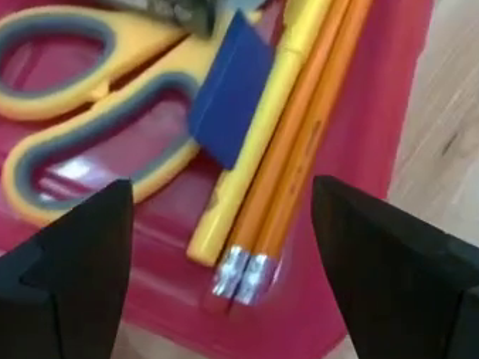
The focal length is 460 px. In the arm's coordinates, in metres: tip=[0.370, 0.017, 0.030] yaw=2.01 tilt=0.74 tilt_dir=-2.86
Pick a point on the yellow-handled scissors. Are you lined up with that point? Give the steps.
Yellow-handled scissors: pixel (135, 37)
Going straight down, the gripper lands at: (202, 217)
Offset right in the image ≈ -0.022 m
Offset up in the image ≈ 0.059 m
Image right, in the arm's axes = (cos(yaw), sin(yaw)) = (cos(2.01), sin(2.01)) = (-0.425, 0.905)
Image up, in the arm's axes = (-sin(yaw), cos(yaw)) = (-0.905, -0.425)
Move = offset right × image right + offset up × image up = -0.022 × (-0.425, 0.905) + 0.059 × (-0.905, -0.425) = (-0.044, -0.045) m
Target = tip + move = (0.370, 0.017) + (-0.044, -0.045) = (0.326, -0.028) m
Length of the move = √((-0.044)² + (-0.045)²) = 0.063 m
Lined up (within 0.02 m)? 0.063 ≥ 0.02, so no
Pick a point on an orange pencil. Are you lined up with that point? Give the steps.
Orange pencil: pixel (269, 243)
Going straight down, the gripper lands at: (202, 217)
Offset right in the image ≈ 0.020 m
Offset up in the image ≈ -0.007 m
Image right, in the arm's axes = (cos(yaw), sin(yaw)) = (cos(2.01), sin(2.01)) = (-0.425, 0.905)
Image up, in the arm's axes = (-sin(yaw), cos(yaw)) = (-0.905, -0.425)
Move = offset right × image right + offset up × image up = 0.020 × (-0.425, 0.905) + (-0.007) × (-0.905, -0.425) = (-0.002, 0.021) m
Target = tip + move = (0.370, 0.017) + (-0.002, 0.021) = (0.368, 0.038) m
Length of the move = √((-0.002)² + 0.021²) = 0.021 m
Lined up (within 0.02 m)? 0.021 ≥ 0.02, so no
